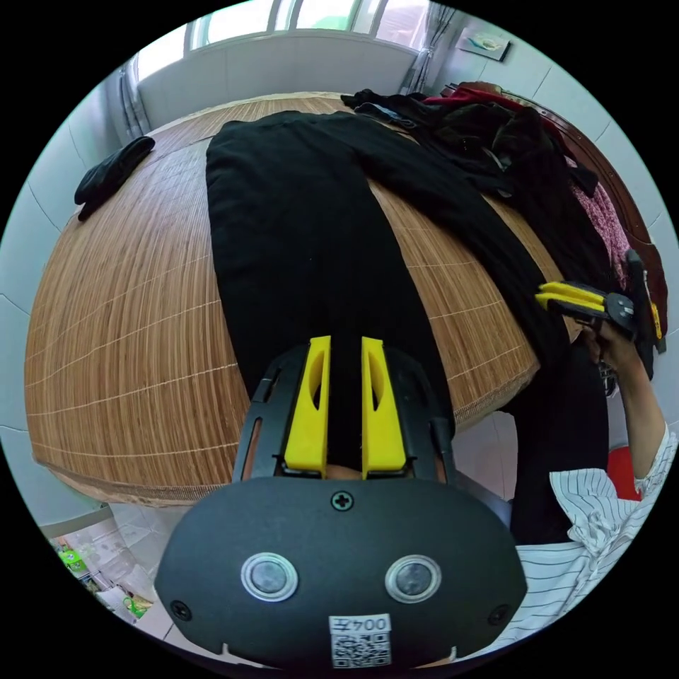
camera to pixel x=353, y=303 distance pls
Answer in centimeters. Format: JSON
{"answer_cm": 20.7}

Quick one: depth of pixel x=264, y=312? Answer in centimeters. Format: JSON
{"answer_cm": 19.0}

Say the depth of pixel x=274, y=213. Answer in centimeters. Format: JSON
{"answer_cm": 22.4}

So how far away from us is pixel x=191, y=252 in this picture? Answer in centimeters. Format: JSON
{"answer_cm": 21.2}

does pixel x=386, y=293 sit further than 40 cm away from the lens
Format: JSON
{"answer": false}

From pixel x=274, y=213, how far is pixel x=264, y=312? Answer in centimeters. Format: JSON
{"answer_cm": 14.9}

